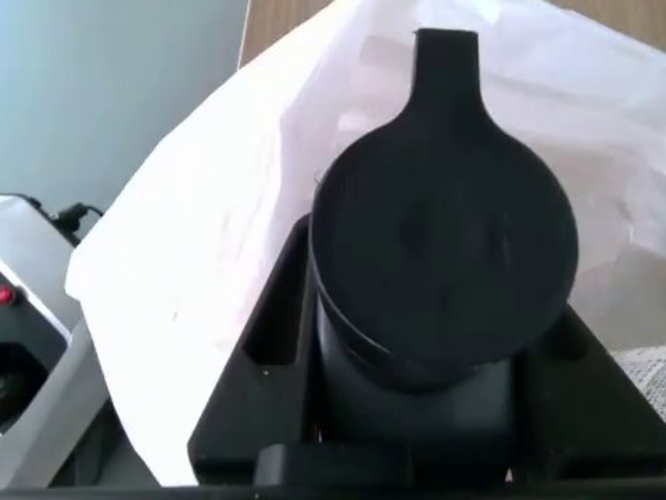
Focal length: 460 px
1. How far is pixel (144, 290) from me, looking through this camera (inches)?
5.2
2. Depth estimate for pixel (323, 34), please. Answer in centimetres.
12.9
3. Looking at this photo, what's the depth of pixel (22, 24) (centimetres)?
103.7
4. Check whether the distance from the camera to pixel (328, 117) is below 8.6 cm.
No
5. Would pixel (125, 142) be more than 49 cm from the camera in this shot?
Yes
